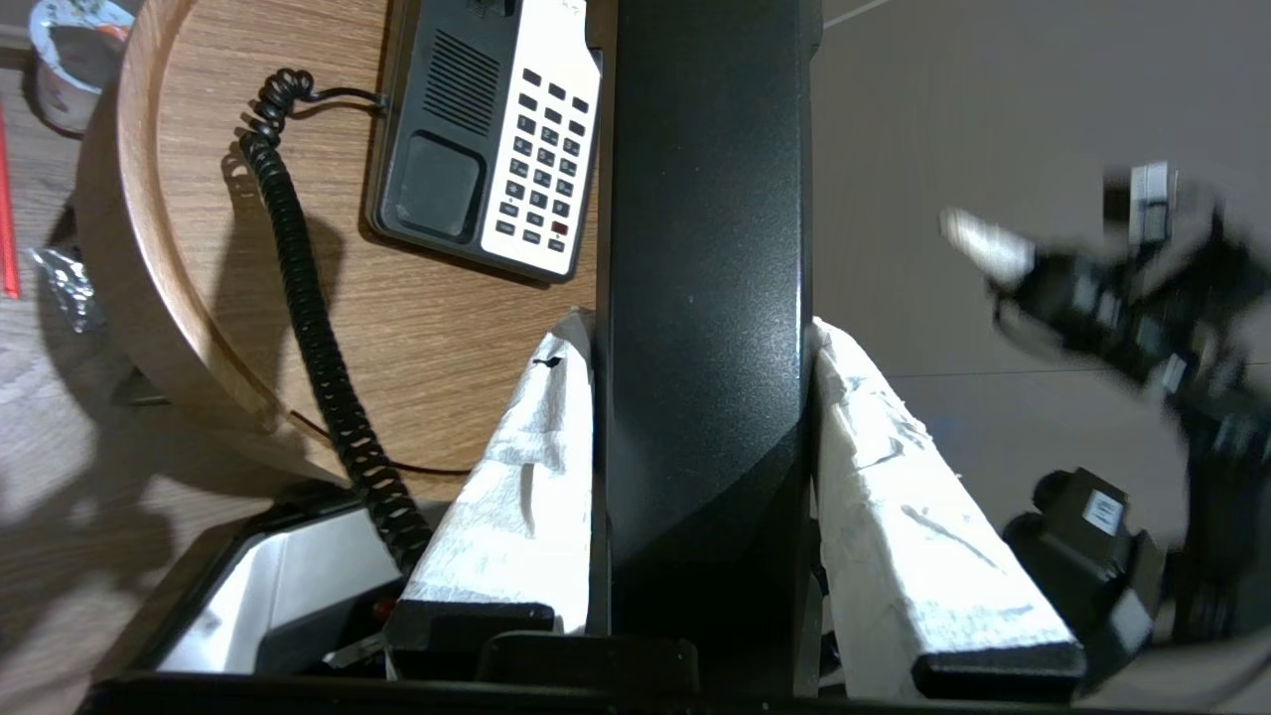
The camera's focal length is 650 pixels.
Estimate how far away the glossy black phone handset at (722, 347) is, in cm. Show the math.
True span ≈ 2.9 cm
Edge pixels: (601, 347), (801, 347)
Span in pixels = 801 - 601 = 200 px
Distance = focal length · true span / span in pixels = 650 · 2.9 / 200 = 9.4 cm
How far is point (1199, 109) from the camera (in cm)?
65.0
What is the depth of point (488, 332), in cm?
48.4
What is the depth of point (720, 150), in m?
0.096
